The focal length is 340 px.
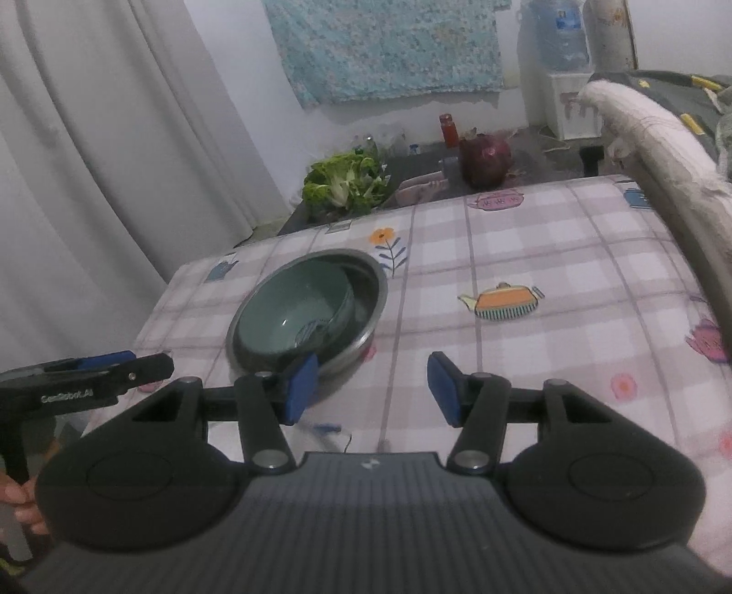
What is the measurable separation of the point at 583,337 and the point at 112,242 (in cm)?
145.0

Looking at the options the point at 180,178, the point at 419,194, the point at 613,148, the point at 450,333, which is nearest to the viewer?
the point at 450,333

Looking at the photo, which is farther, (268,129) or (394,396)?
(268,129)

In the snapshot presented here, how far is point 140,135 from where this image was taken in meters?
1.170

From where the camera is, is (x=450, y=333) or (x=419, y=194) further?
(x=419, y=194)

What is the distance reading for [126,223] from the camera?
112.0 cm

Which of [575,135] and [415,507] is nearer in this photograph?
[415,507]

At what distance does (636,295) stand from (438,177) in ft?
1.533

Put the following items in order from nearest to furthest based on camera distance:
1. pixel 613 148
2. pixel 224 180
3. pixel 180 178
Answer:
pixel 613 148
pixel 180 178
pixel 224 180

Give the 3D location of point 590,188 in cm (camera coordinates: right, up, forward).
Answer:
(29.0, 12.2, 37.2)

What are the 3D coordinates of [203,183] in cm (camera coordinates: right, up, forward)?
(-84.9, 49.0, 153.4)

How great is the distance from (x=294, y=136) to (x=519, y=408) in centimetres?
204.8

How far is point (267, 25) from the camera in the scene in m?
1.562

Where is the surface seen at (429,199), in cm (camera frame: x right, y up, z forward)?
(10.3, 14.3, 58.5)

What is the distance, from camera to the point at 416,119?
1.837 m

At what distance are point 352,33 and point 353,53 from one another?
0.401 feet

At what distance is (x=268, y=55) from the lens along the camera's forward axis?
1.613m

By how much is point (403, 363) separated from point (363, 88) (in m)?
1.870

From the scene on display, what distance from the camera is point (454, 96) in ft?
5.563

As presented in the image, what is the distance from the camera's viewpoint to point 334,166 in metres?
0.617

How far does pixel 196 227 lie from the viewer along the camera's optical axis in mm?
1469

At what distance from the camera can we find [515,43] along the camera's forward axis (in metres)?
1.382

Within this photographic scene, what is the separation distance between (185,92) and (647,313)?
1.876 m
